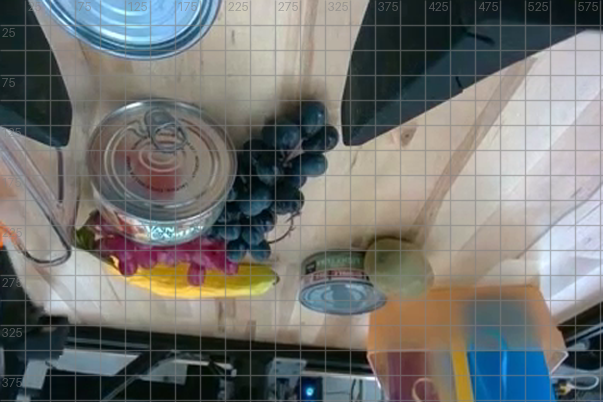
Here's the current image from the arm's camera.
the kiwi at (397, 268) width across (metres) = 0.06
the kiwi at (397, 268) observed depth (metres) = 0.39
